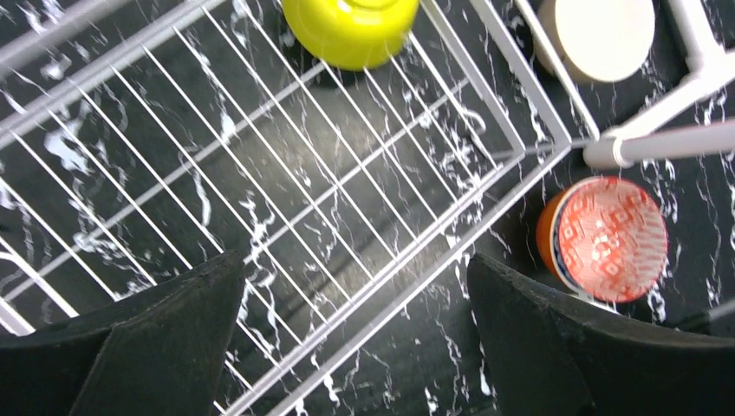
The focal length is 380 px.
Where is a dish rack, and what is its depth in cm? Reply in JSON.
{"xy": [422, 169], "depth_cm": 38.0}
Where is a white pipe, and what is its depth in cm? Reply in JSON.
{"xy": [687, 142], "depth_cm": 31.9}
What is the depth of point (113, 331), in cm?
7.1
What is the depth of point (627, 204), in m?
0.379
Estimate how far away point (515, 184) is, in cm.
40.8
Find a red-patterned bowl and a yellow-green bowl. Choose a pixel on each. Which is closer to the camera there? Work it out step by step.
Red-patterned bowl: pixel (614, 243), depth ≈ 39.7 cm
Yellow-green bowl: pixel (350, 32), depth ≈ 27.4 cm
Comparison: 27.4 < 39.7
Closer: yellow-green bowl
